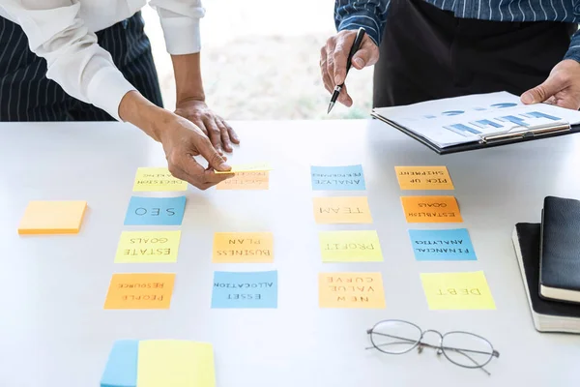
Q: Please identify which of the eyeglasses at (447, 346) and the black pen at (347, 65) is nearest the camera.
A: The eyeglasses is nearer.
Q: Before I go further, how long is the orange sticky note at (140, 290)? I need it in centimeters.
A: About 7.5 centimetres, I think.
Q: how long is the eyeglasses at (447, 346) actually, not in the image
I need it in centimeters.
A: About 14.3 centimetres, I think.
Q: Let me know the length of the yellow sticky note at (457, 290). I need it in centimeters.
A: Probably 7.7 centimetres.
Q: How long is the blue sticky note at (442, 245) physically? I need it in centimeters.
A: My estimate is 7.4 centimetres.
